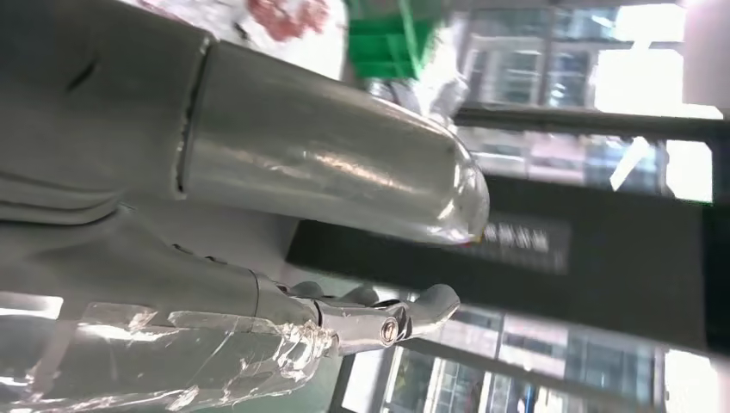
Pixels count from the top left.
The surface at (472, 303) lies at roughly 38.0 centimetres from the camera.
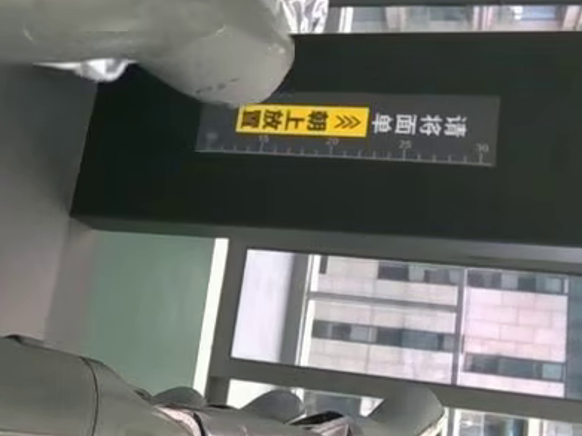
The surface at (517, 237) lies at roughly 40.8 centimetres from the camera.
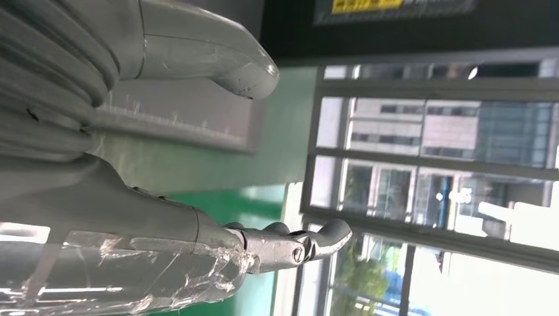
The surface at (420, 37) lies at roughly 38.1 centimetres from the camera.
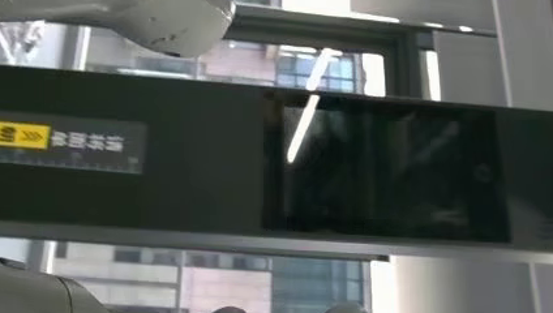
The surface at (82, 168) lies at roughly 48.7 centimetres from the camera.
